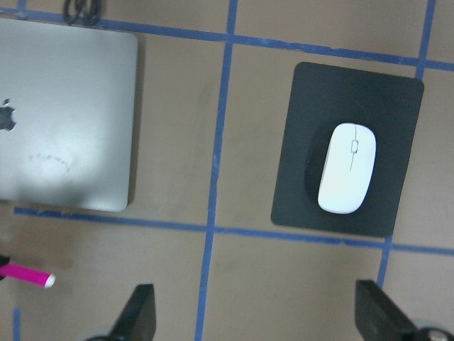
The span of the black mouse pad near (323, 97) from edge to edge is 16.5 cm.
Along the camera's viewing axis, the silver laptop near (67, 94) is 39.0 cm out.
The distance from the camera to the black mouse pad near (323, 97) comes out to 40.6 cm.
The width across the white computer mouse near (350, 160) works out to 6.1 cm.
